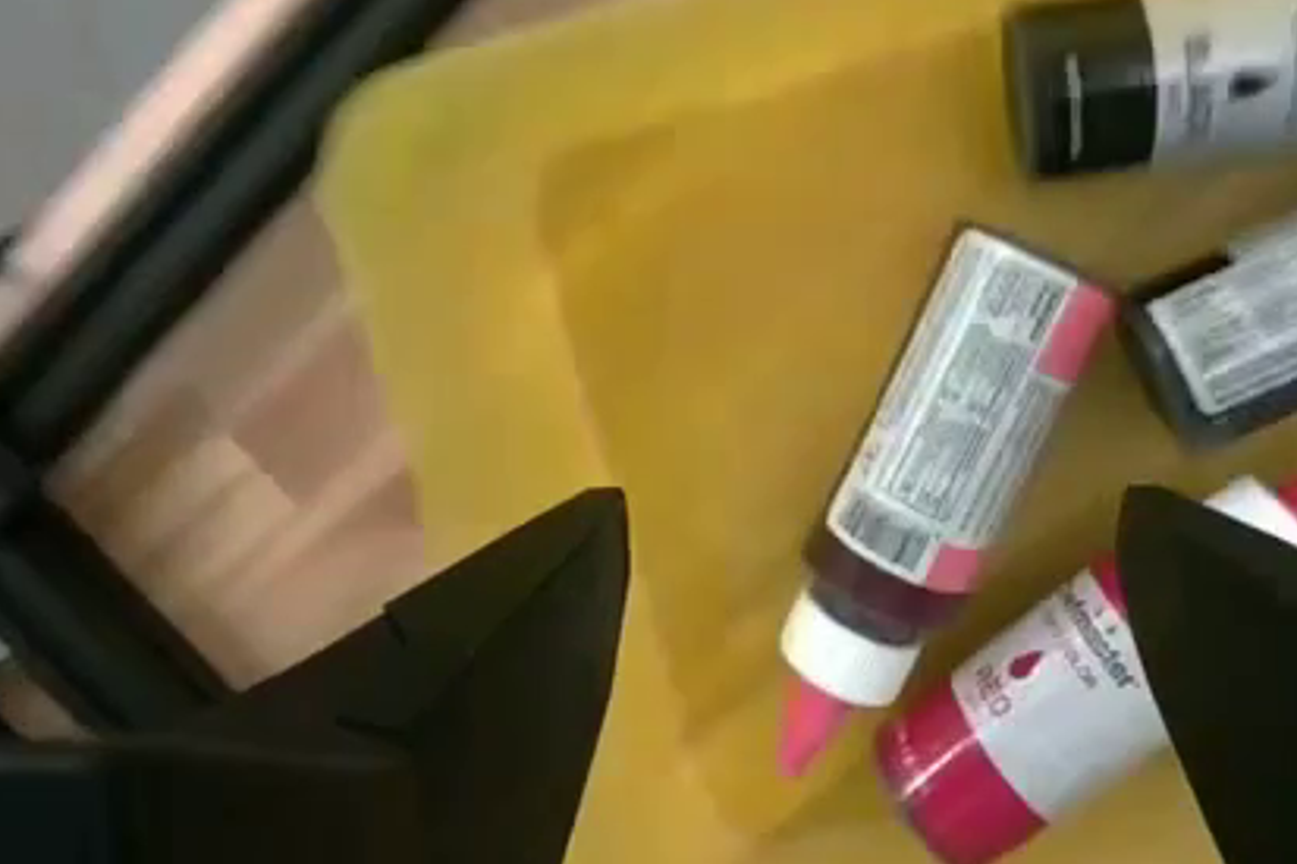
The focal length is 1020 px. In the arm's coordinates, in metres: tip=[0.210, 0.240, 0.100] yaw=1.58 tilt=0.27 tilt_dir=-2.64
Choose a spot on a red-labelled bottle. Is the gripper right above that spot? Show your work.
Red-labelled bottle: at (1015, 315)
Where the gripper would land: (898, 402)
Offset right in the picture ≈ 0.021 m
Offset up in the picture ≈ 0.017 m
Picture right, in the arm's axes = (cos(yaw), sin(yaw)) = (cos(1.58), sin(1.58)) = (-0.009, 1.000)
Picture up, in the arm's axes = (-sin(yaw), cos(yaw)) = (-1.000, -0.009)
Move = offset right × picture right + offset up × picture up = 0.021 × (-0.009, 1.000) + 0.017 × (-1.000, -0.009) = (-0.017, 0.021) m
Goal = tip + move = (0.210, 0.240) + (-0.017, 0.021) = (0.193, 0.261) m
Distance to move = √((-0.017)² + 0.021²) = 0.027 m
Lined up (within 0.02 m)? 0.027 ≥ 0.02, so no
